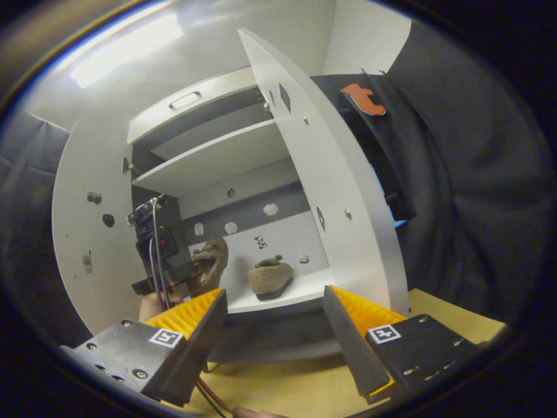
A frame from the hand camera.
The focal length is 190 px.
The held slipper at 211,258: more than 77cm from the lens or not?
No
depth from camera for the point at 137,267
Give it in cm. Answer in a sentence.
In this image, the depth of the point at 137,267 is roughly 36.0cm.
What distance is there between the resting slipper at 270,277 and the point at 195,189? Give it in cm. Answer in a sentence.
The straight-line distance between the resting slipper at 270,277 and the point at 195,189 is 53.0cm.
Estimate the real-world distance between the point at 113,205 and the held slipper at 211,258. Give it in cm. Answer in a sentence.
distance from the point at 113,205 to the held slipper at 211,258 is roughly 31.7cm
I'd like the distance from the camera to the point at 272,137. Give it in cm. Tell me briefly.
The camera depth at the point at 272,137 is 49.9cm.
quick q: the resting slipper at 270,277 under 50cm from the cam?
Yes
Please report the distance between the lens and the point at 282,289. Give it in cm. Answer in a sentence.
The estimated depth of the point at 282,289 from the camera is 38.5cm.
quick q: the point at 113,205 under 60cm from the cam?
Yes
